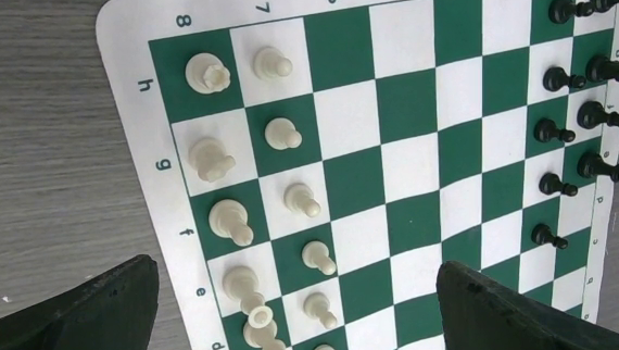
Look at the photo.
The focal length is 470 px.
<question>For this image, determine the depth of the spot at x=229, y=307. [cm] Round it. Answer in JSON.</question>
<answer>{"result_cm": 26}</answer>
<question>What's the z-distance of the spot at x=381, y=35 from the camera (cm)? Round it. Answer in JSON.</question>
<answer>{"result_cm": 25}</answer>
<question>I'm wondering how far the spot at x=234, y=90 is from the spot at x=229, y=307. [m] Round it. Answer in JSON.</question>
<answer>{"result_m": 0.12}</answer>
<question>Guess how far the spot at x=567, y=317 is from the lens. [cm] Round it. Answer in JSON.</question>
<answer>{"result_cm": 9}</answer>
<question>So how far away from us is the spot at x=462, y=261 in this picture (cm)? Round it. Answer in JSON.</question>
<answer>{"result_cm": 32}</answer>
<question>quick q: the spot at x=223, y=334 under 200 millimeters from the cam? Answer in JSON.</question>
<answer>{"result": false}</answer>
